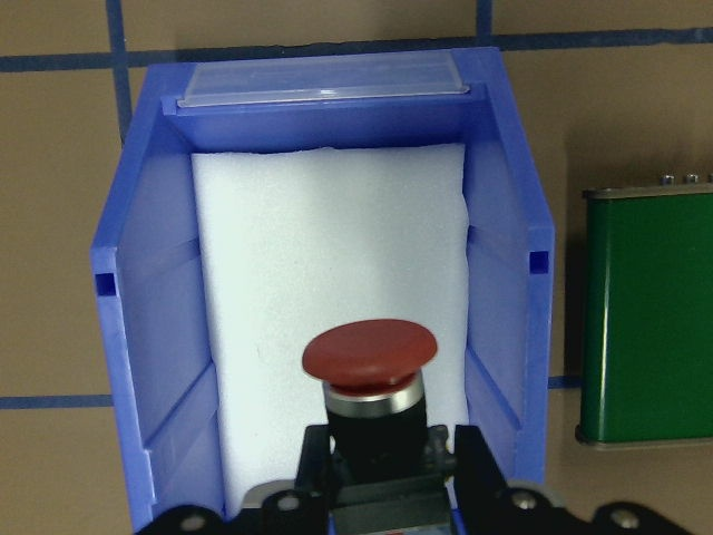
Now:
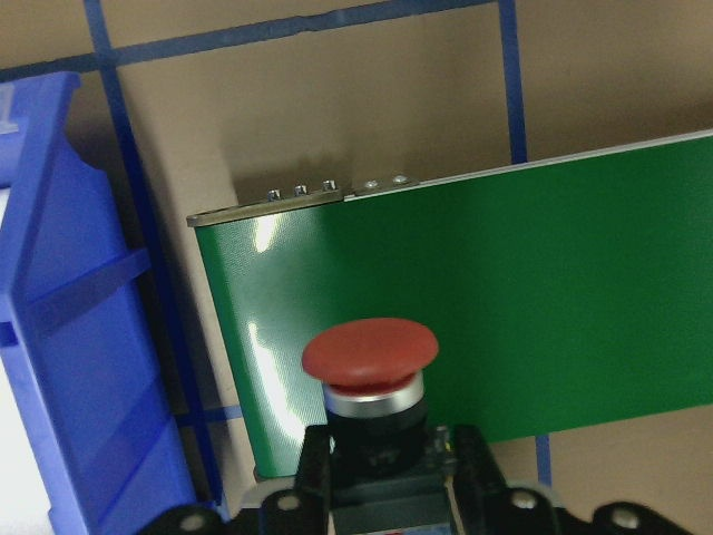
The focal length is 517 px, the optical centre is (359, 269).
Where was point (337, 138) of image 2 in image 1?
[671, 141]
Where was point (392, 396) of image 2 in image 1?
moved
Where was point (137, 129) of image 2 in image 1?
hidden
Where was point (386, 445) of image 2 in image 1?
moved
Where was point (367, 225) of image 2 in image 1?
out of view
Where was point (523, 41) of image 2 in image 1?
out of view
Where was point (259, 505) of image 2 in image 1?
on the gripper
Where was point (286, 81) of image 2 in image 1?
[639, 85]
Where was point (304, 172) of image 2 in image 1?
[636, 168]
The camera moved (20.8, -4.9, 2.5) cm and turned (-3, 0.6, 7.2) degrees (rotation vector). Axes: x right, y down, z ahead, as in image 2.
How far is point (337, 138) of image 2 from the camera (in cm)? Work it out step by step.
Match in image 1: (671, 141)
Lens distortion: small
Without the rotation = (671, 141) rotated by (3, -0.6, -7.2) degrees = (648, 74)
Disparity in x = 648 − 337 = 311 px
Pixels from centre = 648 − 359 = 289 px
Depth = (focal length × move right − pixels from centre × move ahead) ÷ disparity = (517 × 20.8 − 289 × 2.5) ÷ 311 = (10753.6 − 722.5) ÷ 311 = 10031.1 ÷ 311 = 32.3 cm
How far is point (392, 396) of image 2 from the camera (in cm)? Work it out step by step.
Match in image 1: it moved, so can't triangulate
Depth by eye ≈ 14.4 cm
